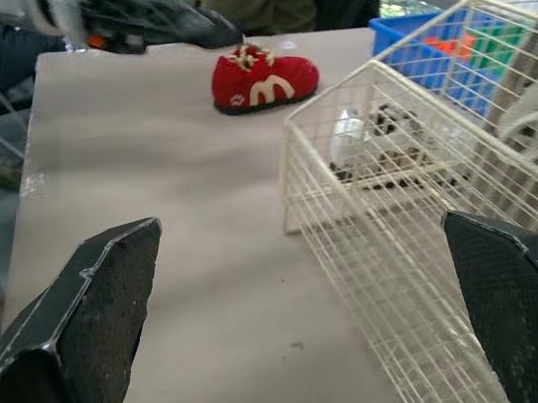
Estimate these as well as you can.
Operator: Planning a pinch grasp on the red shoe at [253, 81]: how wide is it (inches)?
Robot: Maybe 2.9 in.
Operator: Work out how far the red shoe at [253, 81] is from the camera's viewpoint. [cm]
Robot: It's about 45.4 cm away.
